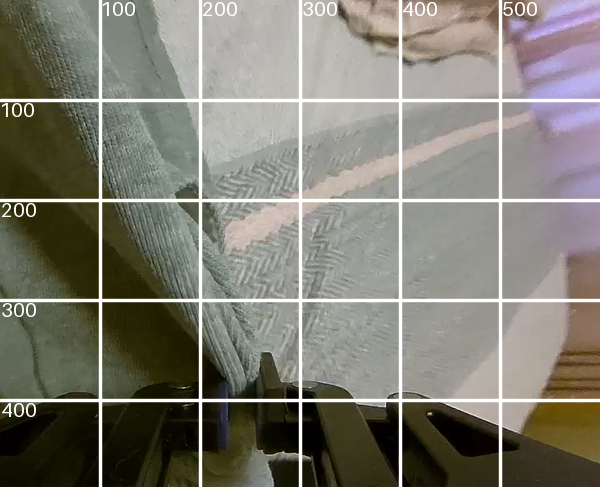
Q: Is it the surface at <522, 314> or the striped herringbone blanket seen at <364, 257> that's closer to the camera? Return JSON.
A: {"result": "striped herringbone blanket seen at <364, 257>"}
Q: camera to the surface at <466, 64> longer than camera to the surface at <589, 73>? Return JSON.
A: {"result": false}
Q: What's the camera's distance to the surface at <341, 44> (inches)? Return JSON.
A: {"result_in": 24.3}
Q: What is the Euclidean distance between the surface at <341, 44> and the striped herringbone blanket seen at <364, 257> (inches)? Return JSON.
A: {"result_in": 11.8}
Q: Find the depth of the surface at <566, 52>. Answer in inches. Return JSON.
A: {"result_in": 52.4}
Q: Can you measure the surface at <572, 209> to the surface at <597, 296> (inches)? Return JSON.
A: {"result_in": 13.2}
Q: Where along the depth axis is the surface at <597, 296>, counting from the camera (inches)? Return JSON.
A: {"result_in": 58.1}
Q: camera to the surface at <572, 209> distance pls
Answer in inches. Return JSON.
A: {"result_in": 58.5}
